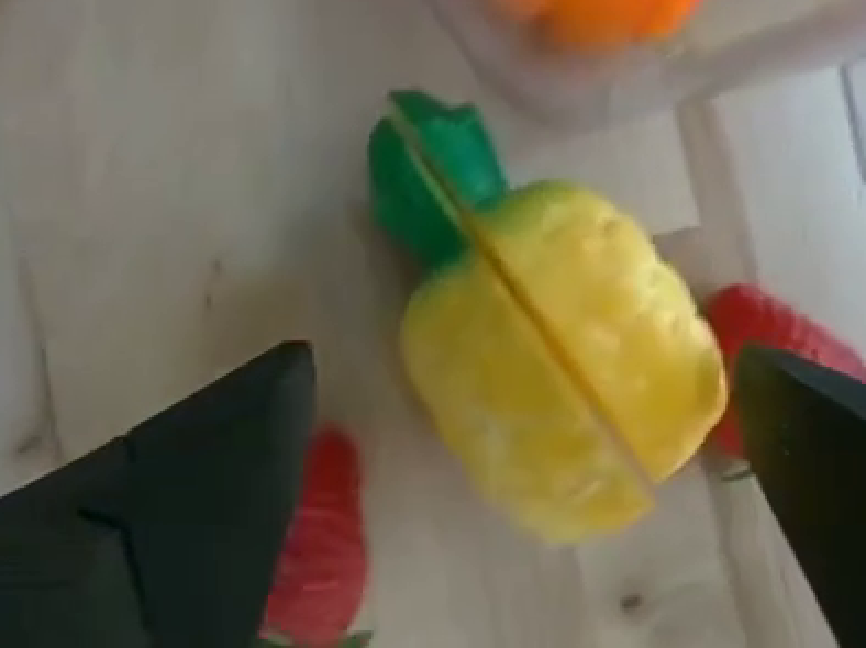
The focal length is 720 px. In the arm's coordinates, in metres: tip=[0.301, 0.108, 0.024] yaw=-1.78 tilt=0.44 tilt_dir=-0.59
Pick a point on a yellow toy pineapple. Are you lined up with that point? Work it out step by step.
Yellow toy pineapple: pixel (559, 352)
Spot straight below the gripper: (547, 372)
Offset right in the picture ≈ 0.002 m
Offset up in the picture ≈ 0.002 m
Picture right, in the arm's axes = (cos(yaw), sin(yaw)) = (cos(-1.78), sin(-1.78)) = (-0.208, -0.978)
Picture up, in the arm's axes = (-sin(yaw), cos(yaw)) = (0.978, -0.208)
Move = offset right × picture right + offset up × picture up = 0.002 × (-0.208, -0.978) + 0.002 × (0.978, -0.208) = (0.002, -0.002) m
Target = tip + move = (0.301, 0.108) + (0.002, -0.002) = (0.303, 0.106) m
Length of the move = √(0.002² + (-0.002)²) = 0.003 m
Lined up (within 0.02 m)? 0.003 < 0.02, so yes
